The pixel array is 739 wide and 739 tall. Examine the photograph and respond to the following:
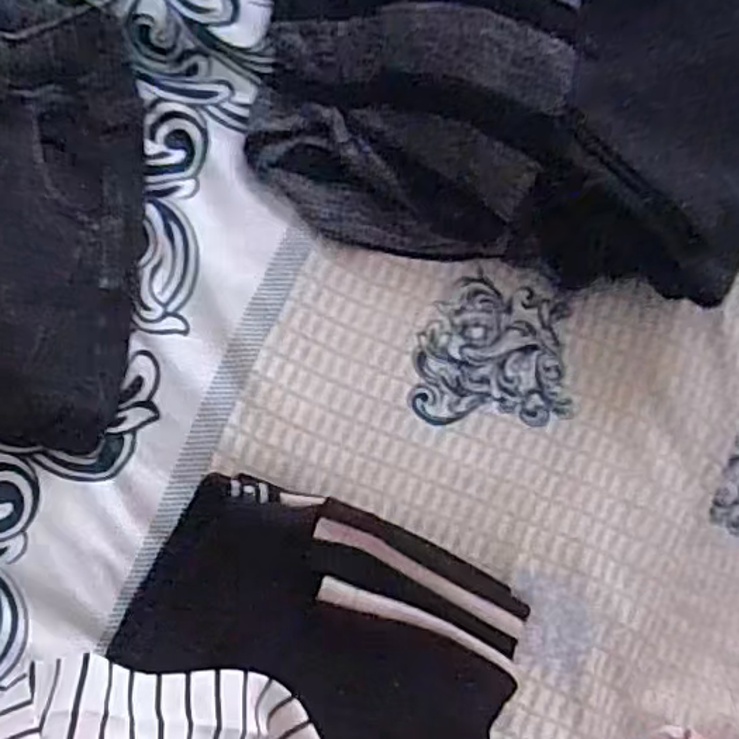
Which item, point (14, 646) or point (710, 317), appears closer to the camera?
point (14, 646)

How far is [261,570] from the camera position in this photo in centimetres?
53.1

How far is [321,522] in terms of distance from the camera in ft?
1.801

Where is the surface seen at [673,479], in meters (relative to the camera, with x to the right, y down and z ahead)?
(0.232, 0.088, 0.640)

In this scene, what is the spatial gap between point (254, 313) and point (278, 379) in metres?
0.053

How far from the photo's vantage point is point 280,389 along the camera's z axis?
0.597 m

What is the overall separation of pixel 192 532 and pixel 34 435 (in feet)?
0.460

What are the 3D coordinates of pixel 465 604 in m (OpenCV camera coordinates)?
(0.070, 0.175, 0.581)

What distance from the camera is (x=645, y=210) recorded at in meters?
0.600

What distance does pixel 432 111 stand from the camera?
0.608 metres

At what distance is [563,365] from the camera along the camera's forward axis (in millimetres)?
655

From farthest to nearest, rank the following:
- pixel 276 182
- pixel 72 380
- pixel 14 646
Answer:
pixel 276 182 → pixel 72 380 → pixel 14 646

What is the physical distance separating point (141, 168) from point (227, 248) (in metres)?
0.091

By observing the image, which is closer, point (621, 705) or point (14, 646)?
point (14, 646)

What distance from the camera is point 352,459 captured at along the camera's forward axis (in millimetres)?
604

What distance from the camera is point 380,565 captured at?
56.4 centimetres

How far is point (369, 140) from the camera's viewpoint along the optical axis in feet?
2.034

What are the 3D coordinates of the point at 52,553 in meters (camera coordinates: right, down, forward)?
(-0.228, 0.132, 0.536)

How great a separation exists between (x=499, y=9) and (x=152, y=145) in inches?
10.28

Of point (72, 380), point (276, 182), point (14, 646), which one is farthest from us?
point (276, 182)

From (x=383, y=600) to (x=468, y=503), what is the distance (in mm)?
107

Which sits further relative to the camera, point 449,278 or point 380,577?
point 449,278

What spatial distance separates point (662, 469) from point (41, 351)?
1.571ft
